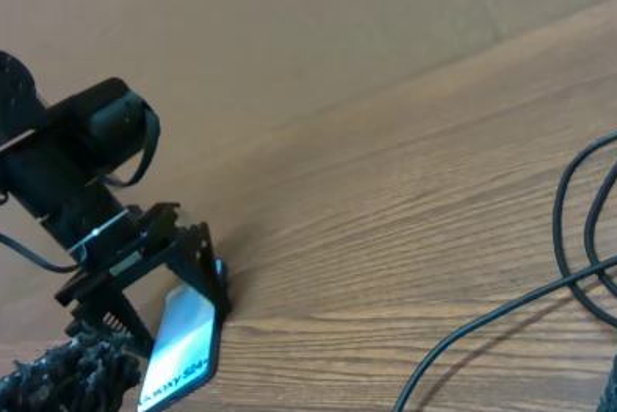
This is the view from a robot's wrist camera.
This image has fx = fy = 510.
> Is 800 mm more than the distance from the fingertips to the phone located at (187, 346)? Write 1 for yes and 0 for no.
1
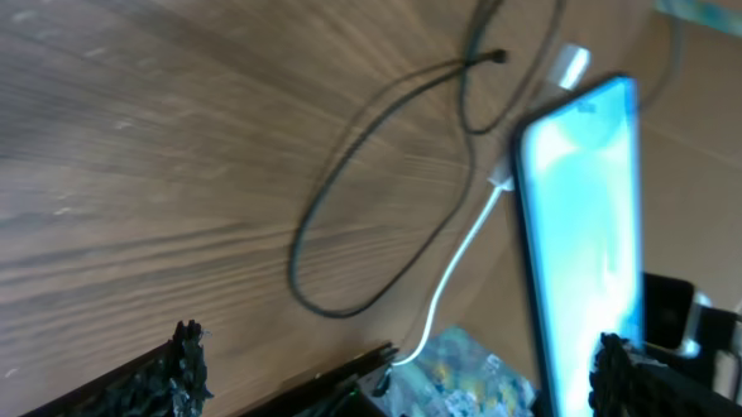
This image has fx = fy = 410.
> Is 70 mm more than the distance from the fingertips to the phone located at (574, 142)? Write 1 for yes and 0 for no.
0
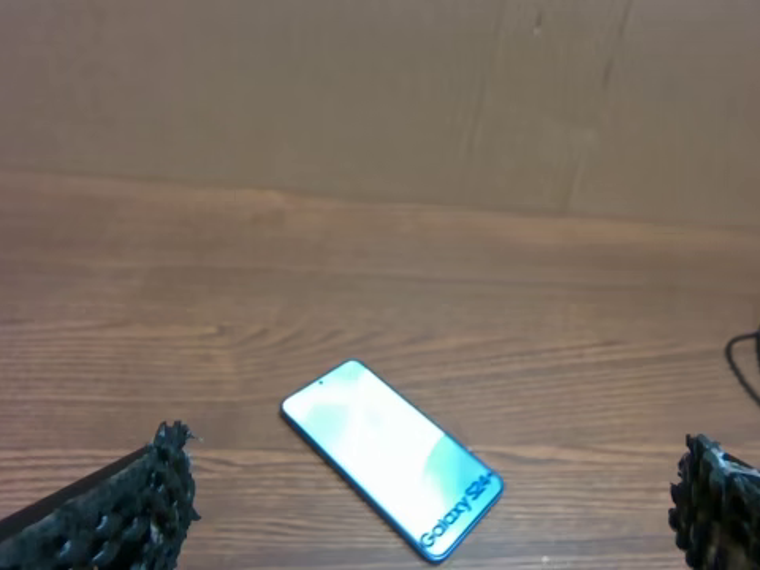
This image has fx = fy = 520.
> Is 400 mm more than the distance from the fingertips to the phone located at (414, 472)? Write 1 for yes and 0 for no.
1
